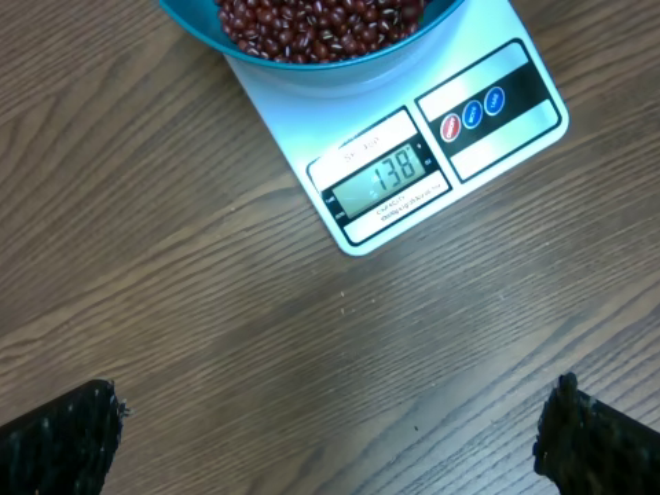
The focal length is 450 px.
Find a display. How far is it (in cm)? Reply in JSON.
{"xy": [385, 178], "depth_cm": 25.9}
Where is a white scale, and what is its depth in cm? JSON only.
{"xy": [395, 139], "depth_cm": 25.6}
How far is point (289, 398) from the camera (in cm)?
28.6
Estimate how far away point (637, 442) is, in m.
0.068
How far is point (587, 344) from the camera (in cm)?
27.3
